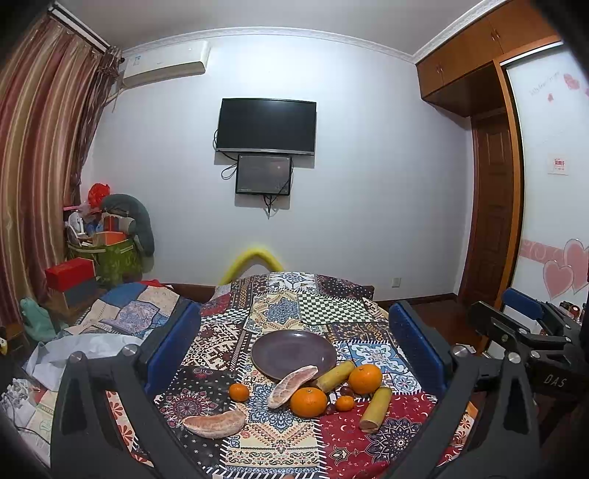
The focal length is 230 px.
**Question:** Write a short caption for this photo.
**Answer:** A robot gripper faces a plate and scattered food items on a patchwork-patterned cloth in a room.

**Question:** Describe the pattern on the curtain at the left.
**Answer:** Vertical stripes

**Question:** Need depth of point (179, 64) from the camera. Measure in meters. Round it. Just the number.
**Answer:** 1.3

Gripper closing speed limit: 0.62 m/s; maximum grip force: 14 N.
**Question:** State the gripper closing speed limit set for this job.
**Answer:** 0.62 m/s

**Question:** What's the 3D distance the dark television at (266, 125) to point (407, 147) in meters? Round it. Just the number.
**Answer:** 1.2

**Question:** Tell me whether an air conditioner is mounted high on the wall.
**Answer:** Yes, a white air conditioner is mounted high on the wall.

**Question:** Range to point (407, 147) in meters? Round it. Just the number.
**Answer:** 1.7

